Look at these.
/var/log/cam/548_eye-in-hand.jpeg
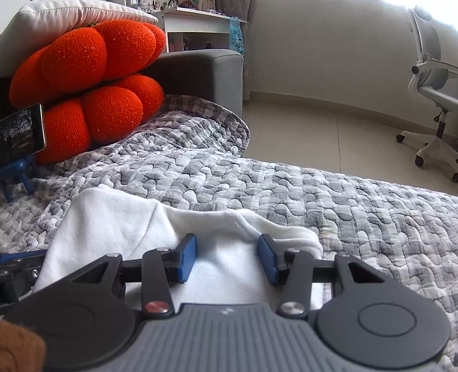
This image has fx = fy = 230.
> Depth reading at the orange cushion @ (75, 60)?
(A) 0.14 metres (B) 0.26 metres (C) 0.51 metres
B
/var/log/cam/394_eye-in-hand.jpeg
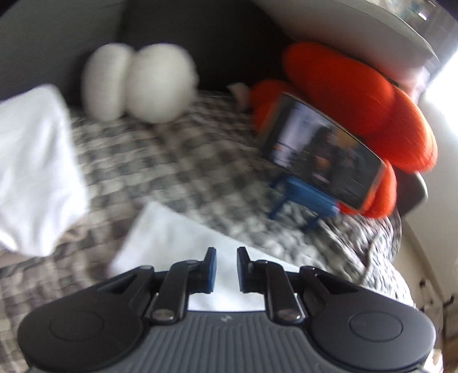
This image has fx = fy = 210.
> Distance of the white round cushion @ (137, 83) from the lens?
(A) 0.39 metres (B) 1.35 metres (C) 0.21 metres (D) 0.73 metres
C
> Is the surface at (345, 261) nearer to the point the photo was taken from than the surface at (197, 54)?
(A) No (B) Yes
B
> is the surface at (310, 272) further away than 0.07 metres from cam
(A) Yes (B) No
A
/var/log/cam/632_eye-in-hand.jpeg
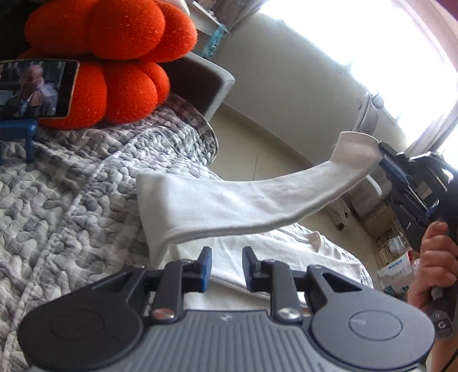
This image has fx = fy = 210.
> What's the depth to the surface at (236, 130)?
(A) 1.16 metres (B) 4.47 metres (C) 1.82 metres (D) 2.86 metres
C
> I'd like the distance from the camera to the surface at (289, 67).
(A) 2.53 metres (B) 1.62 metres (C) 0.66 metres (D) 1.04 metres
B
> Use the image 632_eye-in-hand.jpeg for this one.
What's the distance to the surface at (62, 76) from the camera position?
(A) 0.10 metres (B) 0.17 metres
B
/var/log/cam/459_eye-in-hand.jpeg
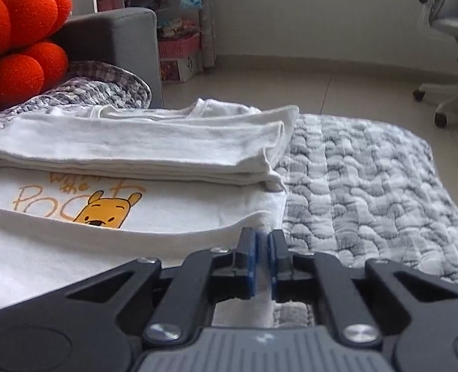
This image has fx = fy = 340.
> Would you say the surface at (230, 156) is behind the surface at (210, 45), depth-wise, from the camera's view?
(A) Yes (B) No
B
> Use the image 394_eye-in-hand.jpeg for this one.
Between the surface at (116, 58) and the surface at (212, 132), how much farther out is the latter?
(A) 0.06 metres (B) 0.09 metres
B
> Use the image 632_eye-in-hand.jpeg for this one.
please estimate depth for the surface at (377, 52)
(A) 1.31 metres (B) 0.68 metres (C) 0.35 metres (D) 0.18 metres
A
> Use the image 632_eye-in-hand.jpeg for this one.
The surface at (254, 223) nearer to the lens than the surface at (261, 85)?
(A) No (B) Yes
B
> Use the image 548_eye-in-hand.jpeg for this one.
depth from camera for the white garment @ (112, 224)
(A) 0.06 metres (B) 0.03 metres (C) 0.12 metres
C
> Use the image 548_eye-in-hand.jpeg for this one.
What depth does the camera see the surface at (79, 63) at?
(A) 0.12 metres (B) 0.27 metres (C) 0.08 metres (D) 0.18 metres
B
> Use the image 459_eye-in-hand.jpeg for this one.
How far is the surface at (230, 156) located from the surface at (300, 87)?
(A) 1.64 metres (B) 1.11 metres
A
